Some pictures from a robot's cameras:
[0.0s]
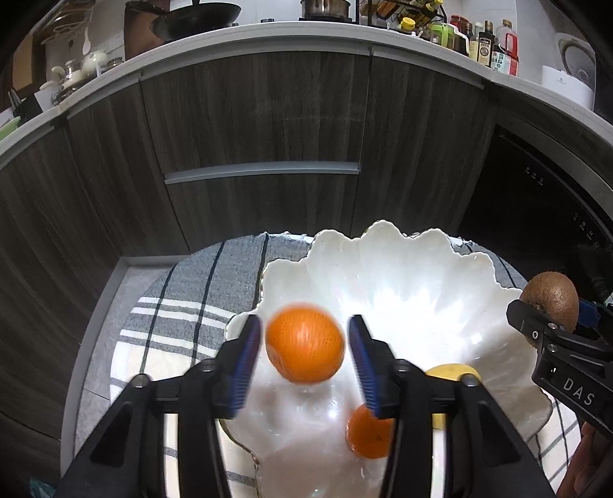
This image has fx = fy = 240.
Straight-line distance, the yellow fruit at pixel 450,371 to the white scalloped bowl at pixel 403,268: 122 millimeters.
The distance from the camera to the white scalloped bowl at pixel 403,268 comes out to 236 millimeters.
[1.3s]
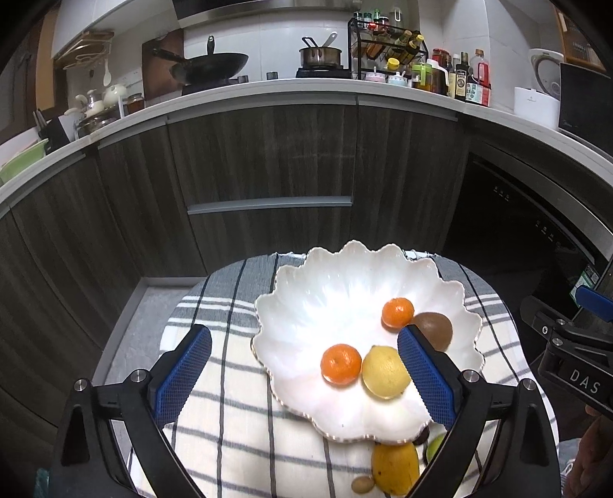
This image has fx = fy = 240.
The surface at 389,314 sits 294 millimeters from the camera.
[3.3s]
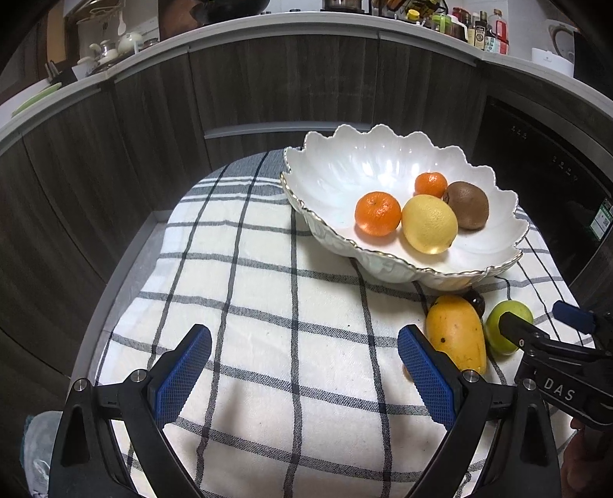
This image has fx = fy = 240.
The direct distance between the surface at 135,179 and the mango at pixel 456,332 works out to 1162 millimeters.
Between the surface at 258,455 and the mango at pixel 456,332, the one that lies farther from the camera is the mango at pixel 456,332.
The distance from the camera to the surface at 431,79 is 546 millimeters.
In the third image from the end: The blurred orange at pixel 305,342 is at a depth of 98 millimeters.
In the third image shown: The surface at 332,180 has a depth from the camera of 299 millimeters.
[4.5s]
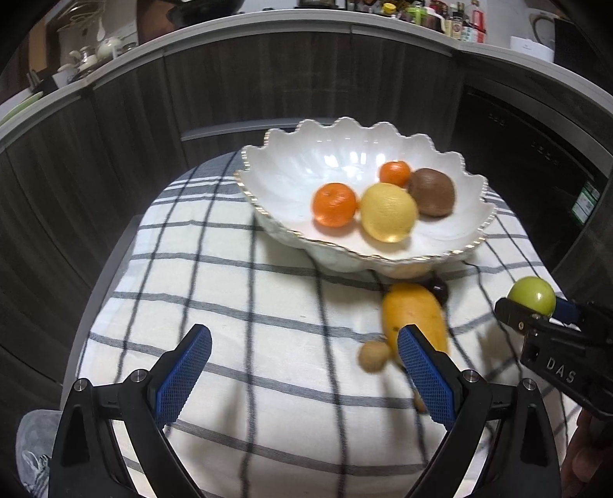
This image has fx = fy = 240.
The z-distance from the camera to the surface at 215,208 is 286 millimeters.
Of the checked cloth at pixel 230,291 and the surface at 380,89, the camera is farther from the surface at 380,89.
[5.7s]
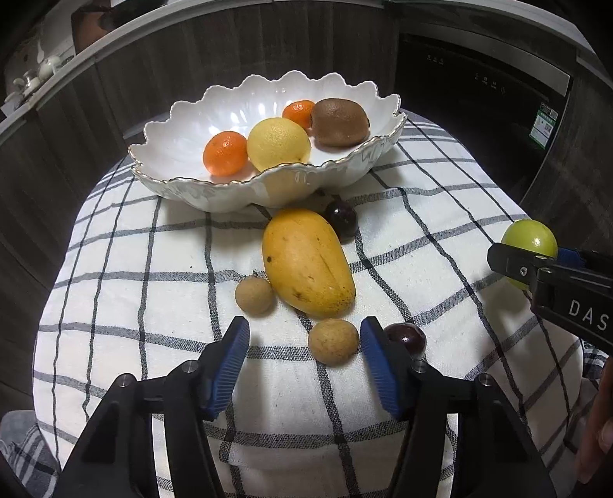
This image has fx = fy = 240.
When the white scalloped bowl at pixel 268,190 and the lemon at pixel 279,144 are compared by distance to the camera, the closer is the white scalloped bowl.
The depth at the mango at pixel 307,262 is 128 millimeters.
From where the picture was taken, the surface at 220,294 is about 151 millimeters away.
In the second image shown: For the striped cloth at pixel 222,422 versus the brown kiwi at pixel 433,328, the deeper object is the brown kiwi.
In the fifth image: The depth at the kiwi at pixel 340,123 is 214 millimeters.
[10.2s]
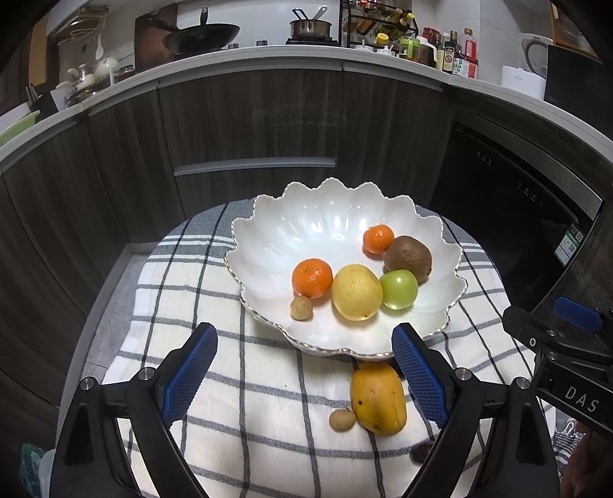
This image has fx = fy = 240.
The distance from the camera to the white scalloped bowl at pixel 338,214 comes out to 370 millimeters.
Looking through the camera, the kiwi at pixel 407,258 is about 268 millimeters away.
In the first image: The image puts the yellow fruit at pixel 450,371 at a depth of 136 millimeters.
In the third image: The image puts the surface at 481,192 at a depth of 221 millimeters.
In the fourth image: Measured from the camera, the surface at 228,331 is 174 millimeters away.
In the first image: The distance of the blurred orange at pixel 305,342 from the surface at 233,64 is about 603 millimeters.
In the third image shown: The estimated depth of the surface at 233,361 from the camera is 157 millimeters.
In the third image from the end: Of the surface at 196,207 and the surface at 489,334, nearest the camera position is the surface at 489,334.
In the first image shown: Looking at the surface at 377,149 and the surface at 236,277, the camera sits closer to the surface at 236,277.
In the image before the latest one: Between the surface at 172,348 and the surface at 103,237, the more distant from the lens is the surface at 103,237.
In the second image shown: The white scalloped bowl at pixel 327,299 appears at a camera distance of 347 millimeters.
